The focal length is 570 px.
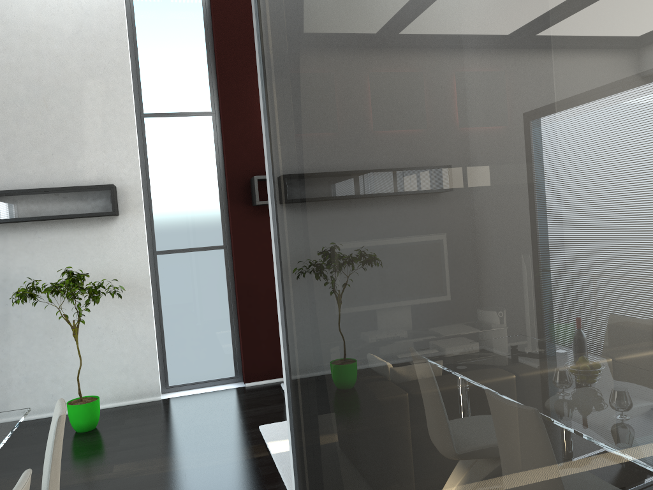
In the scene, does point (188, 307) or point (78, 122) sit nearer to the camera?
point (78, 122)

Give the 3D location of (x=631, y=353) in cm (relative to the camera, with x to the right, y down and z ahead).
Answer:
(25, 9, 46)

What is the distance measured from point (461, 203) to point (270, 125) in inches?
50.1

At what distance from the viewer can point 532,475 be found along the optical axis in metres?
0.61

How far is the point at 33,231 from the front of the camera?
223 inches

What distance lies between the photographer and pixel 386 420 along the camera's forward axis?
3.41 feet

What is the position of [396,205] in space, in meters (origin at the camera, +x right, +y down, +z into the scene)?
(0.11, -0.06, 0.90)

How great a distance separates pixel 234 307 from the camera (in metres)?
6.42

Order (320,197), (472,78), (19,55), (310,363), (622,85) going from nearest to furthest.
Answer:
(622,85) < (472,78) < (320,197) < (310,363) < (19,55)

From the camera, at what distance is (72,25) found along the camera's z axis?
18.8ft

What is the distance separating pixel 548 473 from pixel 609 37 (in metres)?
0.42

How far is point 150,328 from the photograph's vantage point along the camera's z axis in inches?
236

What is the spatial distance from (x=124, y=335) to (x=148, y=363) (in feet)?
1.28

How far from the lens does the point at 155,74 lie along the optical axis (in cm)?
617

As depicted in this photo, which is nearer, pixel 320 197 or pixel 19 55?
pixel 320 197

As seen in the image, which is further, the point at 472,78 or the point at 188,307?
the point at 188,307

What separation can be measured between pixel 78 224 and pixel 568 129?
5954mm

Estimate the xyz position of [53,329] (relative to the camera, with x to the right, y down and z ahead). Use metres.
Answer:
(-2.77, 0.86, 5.74)

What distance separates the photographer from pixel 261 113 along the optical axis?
1.99 metres

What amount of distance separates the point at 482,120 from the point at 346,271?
605mm

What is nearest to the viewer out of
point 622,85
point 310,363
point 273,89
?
point 622,85

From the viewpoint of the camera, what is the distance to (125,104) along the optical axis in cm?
589

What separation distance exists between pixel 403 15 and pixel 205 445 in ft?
14.5
